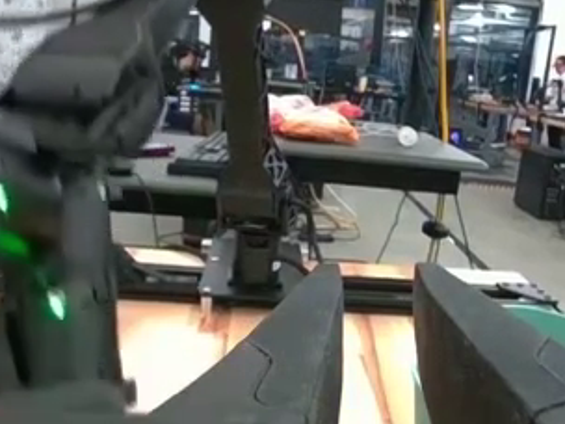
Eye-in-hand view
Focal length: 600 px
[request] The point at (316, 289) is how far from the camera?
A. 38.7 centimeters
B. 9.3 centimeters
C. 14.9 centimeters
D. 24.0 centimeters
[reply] B
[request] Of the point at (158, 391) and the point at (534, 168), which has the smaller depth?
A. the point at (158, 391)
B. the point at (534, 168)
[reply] A
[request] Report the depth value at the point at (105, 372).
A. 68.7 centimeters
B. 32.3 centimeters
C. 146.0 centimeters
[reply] B
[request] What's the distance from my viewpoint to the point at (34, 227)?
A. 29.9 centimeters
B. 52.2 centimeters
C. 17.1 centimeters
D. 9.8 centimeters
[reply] A
